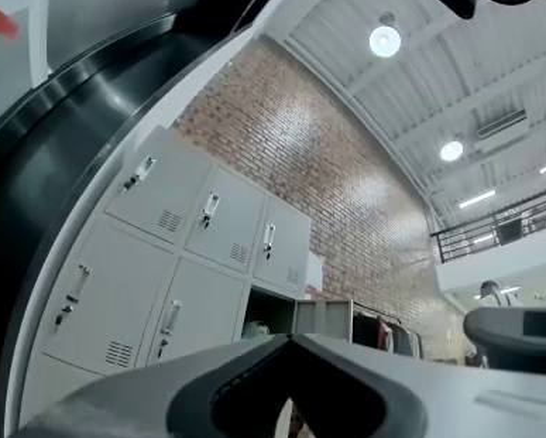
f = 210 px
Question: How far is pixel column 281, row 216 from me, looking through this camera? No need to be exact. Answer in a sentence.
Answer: It's 1.0m away.

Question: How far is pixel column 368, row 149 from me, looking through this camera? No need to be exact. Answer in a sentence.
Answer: It's 3.4m away.

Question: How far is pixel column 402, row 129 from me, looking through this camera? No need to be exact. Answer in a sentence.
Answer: It's 3.9m away.

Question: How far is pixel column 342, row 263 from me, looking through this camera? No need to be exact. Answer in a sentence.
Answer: It's 1.8m away.

